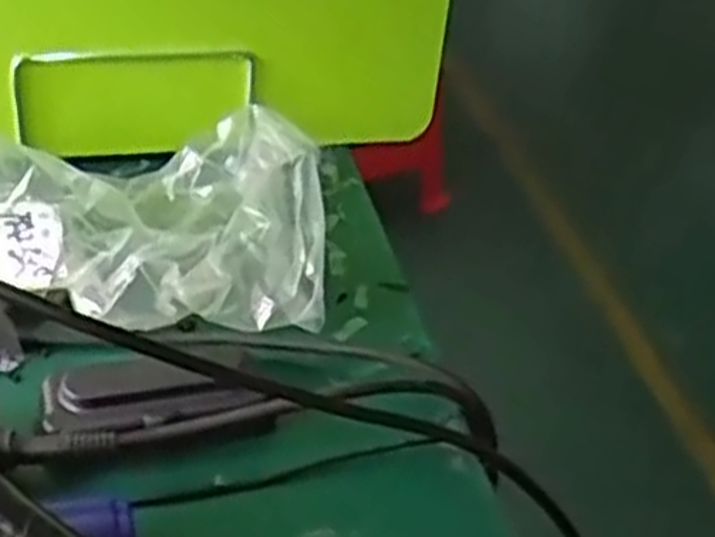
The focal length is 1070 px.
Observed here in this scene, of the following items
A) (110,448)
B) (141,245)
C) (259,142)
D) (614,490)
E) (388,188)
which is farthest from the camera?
(388,188)

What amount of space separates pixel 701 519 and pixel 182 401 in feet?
3.67

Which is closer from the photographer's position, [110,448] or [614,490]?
[110,448]

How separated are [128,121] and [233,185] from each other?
0.295ft

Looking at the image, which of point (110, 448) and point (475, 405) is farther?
point (475, 405)

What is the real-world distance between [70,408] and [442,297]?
1.23 m

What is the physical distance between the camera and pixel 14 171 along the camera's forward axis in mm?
539

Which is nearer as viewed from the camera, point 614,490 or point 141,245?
point 141,245

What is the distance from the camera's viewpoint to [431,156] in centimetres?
171.7

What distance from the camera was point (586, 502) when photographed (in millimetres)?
1417

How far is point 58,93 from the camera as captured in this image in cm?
65.5

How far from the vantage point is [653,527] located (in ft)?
4.60

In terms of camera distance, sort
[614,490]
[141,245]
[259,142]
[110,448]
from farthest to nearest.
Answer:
[614,490], [259,142], [141,245], [110,448]

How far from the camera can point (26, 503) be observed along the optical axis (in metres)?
0.39

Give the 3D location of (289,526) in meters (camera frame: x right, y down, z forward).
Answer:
(-0.030, 0.113, 0.465)

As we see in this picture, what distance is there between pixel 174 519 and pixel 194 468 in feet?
0.13

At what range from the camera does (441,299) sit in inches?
66.43

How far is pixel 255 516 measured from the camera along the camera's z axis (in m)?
0.47

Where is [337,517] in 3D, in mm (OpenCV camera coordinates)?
(-9, 109, 467)

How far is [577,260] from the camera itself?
1.78 metres

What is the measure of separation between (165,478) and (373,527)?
0.339 ft

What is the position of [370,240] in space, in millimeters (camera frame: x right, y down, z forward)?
(7, -16, 634)

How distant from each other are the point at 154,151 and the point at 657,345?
1.24 metres
